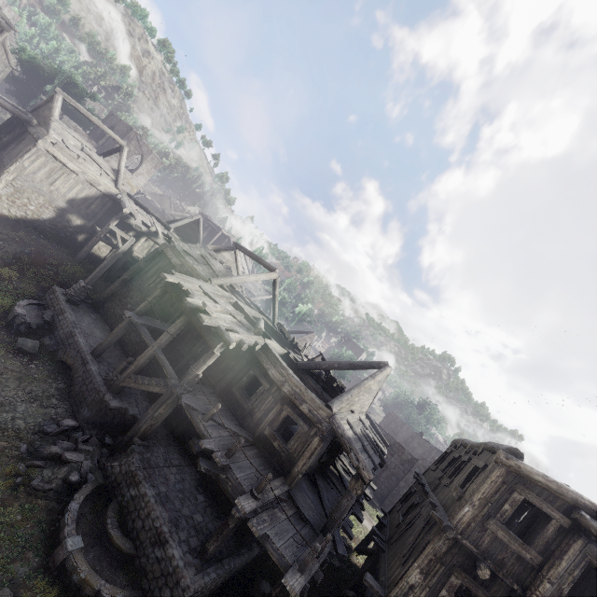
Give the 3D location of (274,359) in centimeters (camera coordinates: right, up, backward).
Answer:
(-105, -270, -1320)

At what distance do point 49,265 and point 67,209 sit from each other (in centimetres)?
436

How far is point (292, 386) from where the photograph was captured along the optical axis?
40.9ft

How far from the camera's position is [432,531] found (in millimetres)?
9156

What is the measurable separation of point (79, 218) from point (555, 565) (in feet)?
95.2

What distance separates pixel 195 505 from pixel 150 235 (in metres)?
19.1

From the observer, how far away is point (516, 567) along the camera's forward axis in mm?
7902

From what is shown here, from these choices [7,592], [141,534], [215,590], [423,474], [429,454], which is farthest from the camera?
[429,454]

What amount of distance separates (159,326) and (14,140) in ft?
61.3

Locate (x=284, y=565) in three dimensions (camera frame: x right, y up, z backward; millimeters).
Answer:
(-370, -7302, -8156)

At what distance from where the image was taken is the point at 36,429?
10.5 metres

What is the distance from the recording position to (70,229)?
70.2ft

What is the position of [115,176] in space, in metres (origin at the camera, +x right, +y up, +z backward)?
(-14.02, 9.31, -22.83)

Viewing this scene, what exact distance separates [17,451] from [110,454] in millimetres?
2672

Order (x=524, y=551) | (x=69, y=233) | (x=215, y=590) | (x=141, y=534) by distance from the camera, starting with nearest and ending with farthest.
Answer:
(x=524, y=551) → (x=141, y=534) → (x=215, y=590) → (x=69, y=233)

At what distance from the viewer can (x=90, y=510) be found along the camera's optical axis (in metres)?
9.21

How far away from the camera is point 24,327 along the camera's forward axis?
13836 mm

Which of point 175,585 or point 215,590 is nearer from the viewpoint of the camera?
point 175,585

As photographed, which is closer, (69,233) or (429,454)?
(69,233)

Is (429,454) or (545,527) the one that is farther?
(429,454)

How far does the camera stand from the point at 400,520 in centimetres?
1301

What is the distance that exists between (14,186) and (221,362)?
1758 centimetres

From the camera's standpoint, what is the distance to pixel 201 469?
30.3 ft
